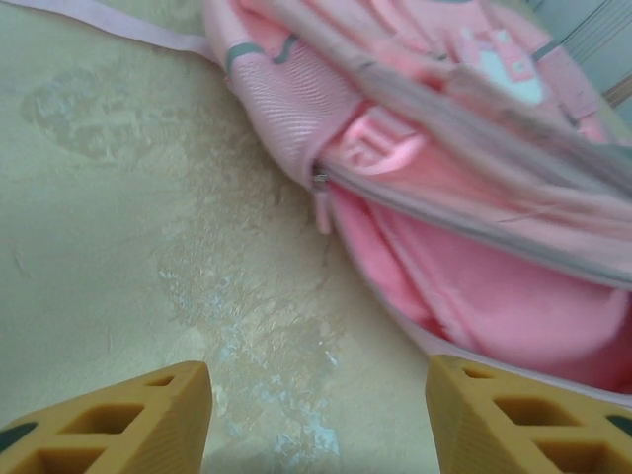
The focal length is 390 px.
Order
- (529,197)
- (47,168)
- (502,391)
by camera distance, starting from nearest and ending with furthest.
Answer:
(502,391), (529,197), (47,168)

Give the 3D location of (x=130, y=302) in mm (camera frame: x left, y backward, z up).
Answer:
(100, -213, -36)

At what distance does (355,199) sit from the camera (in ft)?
0.725

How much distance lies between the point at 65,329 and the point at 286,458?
0.441ft

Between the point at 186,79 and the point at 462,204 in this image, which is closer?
the point at 462,204

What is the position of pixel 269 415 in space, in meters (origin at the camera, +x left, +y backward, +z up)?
(0.024, -0.214, -0.099)

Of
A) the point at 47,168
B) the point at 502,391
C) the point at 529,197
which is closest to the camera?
the point at 502,391

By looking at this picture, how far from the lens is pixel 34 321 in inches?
7.61

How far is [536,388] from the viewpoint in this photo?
0.073 meters

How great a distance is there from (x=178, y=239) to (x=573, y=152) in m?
0.212

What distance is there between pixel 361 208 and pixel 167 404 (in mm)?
167

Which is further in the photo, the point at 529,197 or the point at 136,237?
the point at 136,237

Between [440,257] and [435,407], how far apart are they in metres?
0.134

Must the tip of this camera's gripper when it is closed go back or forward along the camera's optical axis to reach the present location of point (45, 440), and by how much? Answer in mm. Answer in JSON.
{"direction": "back", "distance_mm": 33}

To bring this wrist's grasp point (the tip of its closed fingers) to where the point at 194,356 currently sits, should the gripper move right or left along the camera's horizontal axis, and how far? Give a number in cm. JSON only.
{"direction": "left", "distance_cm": 6.7}

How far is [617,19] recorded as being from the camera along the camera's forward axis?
22.02 inches

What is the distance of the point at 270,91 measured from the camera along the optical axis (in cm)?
21.9

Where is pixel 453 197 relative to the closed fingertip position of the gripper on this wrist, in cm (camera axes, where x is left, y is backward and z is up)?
(-6.6, -9.2, 5.4)

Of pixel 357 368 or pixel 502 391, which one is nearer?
pixel 502 391

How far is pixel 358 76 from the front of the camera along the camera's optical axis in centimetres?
19.7

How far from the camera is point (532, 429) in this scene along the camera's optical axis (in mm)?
61

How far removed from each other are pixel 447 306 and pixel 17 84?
0.296 meters

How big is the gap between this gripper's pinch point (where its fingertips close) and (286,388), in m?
0.141

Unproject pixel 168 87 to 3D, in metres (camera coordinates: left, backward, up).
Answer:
(0.106, -0.282, 0.110)

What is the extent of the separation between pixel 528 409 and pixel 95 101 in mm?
291

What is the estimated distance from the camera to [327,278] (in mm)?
262

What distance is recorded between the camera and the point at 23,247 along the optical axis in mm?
206
